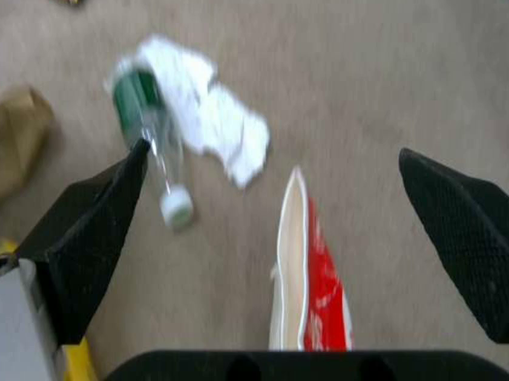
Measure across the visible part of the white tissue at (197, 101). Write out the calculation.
Physical span: about 21.9 cm
Edges: (143, 43), (261, 169)
Apparent span = sqrt((261 - 143)^2 + (169 - 43)^2) = 173 px
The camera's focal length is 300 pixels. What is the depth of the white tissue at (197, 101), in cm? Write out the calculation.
Depth = focal length * physical span / apparent span = 300 * 21.9 / 173 = 38.0 cm
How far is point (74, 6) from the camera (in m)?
0.466
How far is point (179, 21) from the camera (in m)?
0.458
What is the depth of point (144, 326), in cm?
25.4
